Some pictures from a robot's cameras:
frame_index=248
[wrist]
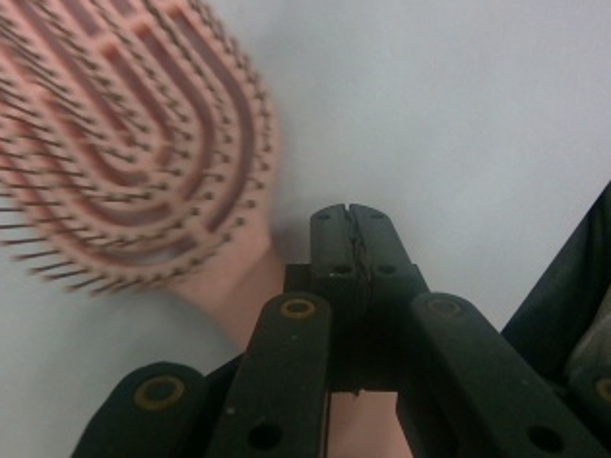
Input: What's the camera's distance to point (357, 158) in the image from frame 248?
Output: 12.4 cm.
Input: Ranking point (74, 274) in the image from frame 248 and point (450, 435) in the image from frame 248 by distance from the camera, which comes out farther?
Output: I think point (74, 274) in the image from frame 248.
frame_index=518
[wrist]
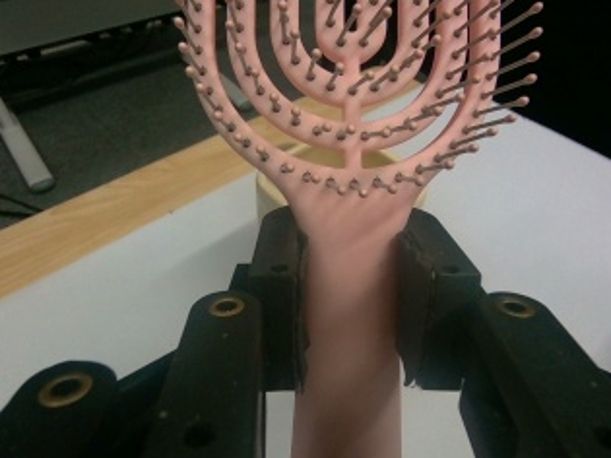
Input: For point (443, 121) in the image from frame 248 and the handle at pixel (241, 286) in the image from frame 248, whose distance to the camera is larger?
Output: Point (443, 121) in the image from frame 248 is farther.
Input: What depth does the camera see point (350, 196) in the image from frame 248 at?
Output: Its depth is about 12.4 cm.
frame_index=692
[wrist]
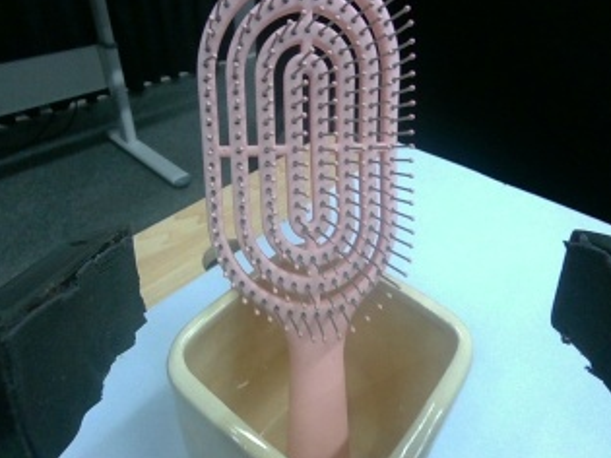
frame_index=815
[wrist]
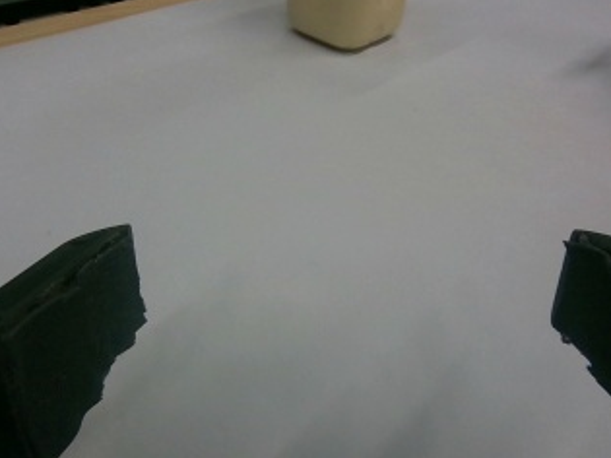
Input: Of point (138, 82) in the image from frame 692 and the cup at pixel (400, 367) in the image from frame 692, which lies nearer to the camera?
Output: Closer: the cup at pixel (400, 367) in the image from frame 692
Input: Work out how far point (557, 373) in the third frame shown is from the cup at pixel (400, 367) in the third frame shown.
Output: Somewhere around 14.8 cm.
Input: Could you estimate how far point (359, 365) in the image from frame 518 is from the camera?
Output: Maybe 9.2 cm.
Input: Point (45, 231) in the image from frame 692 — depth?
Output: 129.3 cm.
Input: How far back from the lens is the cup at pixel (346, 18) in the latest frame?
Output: Roughly 32.8 cm.
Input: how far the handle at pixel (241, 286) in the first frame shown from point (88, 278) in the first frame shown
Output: Approximately 4.3 cm.
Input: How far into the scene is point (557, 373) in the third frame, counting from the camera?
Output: About 26.4 cm from the camera.
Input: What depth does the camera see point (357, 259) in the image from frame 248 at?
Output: The camera is 8.8 cm from point (357, 259) in the image from frame 248.
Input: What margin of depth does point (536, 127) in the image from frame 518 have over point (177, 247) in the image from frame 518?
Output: By about 13.8 cm.
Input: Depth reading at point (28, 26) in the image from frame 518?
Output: 134.5 cm or so.
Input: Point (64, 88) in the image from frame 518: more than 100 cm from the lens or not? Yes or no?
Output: Yes
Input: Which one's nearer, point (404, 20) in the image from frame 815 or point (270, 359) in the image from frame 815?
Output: It's point (270, 359) in the image from frame 815.
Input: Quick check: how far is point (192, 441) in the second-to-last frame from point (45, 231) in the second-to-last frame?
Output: roughly 138.5 cm
